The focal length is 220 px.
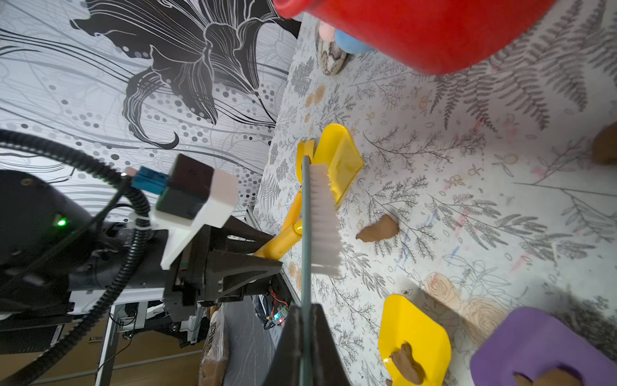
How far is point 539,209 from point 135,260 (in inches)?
12.53

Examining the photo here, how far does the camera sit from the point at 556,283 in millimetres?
148

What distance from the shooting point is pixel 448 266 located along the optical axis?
20.6 centimetres

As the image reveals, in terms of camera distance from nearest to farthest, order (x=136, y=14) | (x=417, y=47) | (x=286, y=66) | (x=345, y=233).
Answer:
(x=417, y=47), (x=345, y=233), (x=136, y=14), (x=286, y=66)

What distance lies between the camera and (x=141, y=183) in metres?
0.14

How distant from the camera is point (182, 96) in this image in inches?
23.17

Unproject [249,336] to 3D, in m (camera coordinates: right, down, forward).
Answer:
(-0.152, 0.361, 0.582)

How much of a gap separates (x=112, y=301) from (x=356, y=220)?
27.4 cm

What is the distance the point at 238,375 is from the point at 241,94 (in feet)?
2.48

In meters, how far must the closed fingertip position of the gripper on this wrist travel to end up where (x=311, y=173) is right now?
0.08

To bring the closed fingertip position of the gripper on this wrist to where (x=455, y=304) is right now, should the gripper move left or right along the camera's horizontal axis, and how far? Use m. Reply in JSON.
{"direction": "right", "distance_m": 0.136}

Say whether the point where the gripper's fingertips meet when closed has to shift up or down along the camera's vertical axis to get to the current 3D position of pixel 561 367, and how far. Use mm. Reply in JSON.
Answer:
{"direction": "down", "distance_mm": 50}

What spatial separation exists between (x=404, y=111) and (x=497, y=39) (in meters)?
0.10

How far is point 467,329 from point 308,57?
1.846 feet

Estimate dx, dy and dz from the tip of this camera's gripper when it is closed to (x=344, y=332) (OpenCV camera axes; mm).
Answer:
(54, 132, 208)

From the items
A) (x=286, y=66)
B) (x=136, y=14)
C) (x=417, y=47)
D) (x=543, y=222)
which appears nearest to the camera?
(x=543, y=222)

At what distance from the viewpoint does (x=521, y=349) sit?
0.15m

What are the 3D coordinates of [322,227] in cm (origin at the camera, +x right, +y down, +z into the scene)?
(0.9, 1.7, 11.6)

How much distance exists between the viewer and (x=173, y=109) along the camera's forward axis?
58.9 centimetres

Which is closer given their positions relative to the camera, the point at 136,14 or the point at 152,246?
the point at 152,246

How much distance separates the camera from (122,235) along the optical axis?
0.621 ft

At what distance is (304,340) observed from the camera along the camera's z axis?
3.00 inches

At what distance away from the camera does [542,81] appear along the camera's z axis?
0.17 metres

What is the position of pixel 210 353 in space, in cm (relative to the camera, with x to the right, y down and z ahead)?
(-29.7, 46.5, 67.3)

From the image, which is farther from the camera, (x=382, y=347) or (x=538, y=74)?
(x=382, y=347)

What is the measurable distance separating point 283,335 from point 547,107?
0.778 feet
